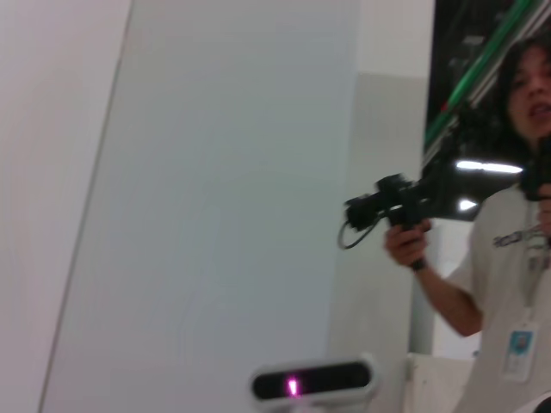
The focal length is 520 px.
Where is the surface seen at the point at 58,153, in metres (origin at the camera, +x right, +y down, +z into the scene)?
(-0.283, -0.075, 0.707)

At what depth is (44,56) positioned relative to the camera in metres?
0.64

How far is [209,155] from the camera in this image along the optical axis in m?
0.83

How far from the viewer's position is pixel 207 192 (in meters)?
0.82

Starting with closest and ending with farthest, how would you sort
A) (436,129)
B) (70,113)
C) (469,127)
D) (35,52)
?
1. (35,52)
2. (70,113)
3. (469,127)
4. (436,129)

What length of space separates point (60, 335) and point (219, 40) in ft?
1.72

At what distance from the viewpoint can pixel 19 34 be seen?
587 mm

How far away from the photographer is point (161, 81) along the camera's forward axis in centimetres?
85.3

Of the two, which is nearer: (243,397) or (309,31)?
(243,397)

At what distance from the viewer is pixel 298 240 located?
80.7 centimetres

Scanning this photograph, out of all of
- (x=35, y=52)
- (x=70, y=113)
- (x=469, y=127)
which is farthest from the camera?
(x=469, y=127)

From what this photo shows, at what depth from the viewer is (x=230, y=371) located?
2.510 feet

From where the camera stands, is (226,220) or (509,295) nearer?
(226,220)

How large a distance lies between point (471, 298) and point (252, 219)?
551 millimetres

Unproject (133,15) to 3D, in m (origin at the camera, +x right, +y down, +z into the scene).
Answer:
(-0.224, -0.320, 0.873)

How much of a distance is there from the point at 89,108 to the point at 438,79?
4.01m

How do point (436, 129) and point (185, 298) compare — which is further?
point (436, 129)

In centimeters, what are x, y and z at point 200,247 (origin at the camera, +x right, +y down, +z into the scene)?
(-10.7, 5.8, 80.3)

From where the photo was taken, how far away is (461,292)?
43.23 inches

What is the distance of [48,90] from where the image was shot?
2.176ft

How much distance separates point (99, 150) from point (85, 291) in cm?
22.0

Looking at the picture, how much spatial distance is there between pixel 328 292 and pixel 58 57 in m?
0.49

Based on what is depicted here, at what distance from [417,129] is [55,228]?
1406mm
